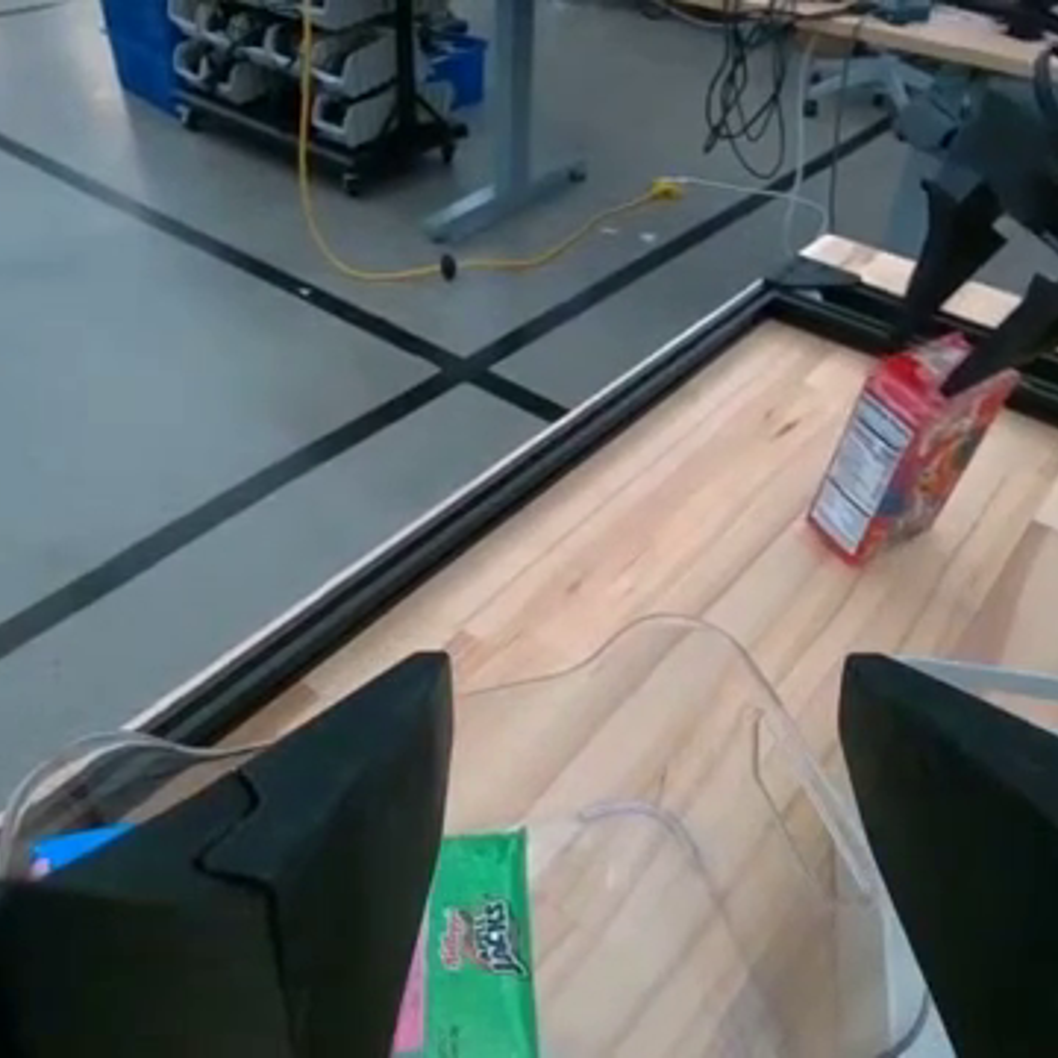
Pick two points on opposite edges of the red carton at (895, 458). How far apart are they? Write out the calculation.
Real span ≈ 12.9 cm
Edges: (840, 551), (965, 341)
Apparent span = √((965 - 840)² + (551 - 341)²) = 244 px
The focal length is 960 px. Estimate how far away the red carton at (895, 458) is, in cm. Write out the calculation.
Distance = focal length · real span / apparent span = 960 · 12.9 / 244 = 50.8 cm
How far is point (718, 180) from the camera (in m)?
3.242
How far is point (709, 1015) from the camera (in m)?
0.359
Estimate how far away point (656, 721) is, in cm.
46.3
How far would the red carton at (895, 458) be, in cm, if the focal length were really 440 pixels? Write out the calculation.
Distance = focal length · real span / apparent span = 440 · 12.9 / 244 = 23.3 cm
